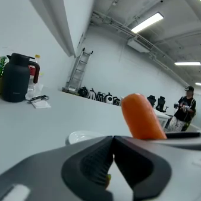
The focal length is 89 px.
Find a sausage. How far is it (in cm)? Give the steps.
Pixel: (142, 116)
Edges: (127, 126), (155, 113)
Apparent size = √((155 - 127)² + (126 - 113)²) = 31 px
True size ≈ 4.2 cm
Depth = focal length × true size / apparent size = 89 × 4.2 / 31 = 12.1 cm
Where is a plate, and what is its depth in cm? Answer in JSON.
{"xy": [87, 136], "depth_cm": 30.3}
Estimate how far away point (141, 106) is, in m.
0.117
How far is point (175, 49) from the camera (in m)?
3.303
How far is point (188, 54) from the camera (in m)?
3.147
